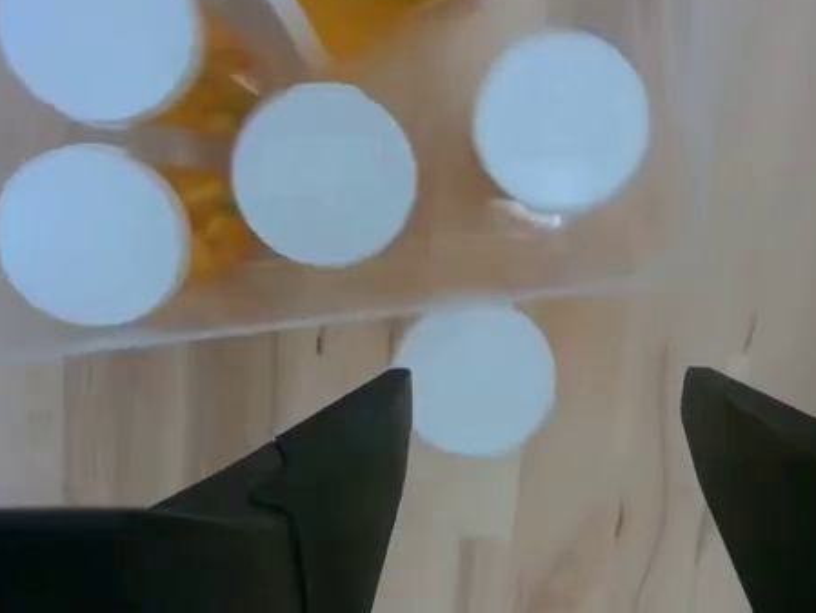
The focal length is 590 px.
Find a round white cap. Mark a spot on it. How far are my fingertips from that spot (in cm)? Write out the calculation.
Where the fingertips would meet: pixel (549, 388), depth ≈ 10.9 cm
Round white cap: pixel (560, 106), depth ≈ 14.9 cm
Forward = object depth − fingertip depth = 14.9 − 10.9 = 4.0 cm
Right of the fingertips ≈ 0.7 cm
Down from the fingertips ≈ -6.4 cm
Distance = √(forward² + right² + down²) = √(4.0² + 0.7² + (-6.4)²) = 7.6 cm
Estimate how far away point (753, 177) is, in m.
0.226
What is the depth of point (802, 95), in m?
0.223
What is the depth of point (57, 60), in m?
0.138
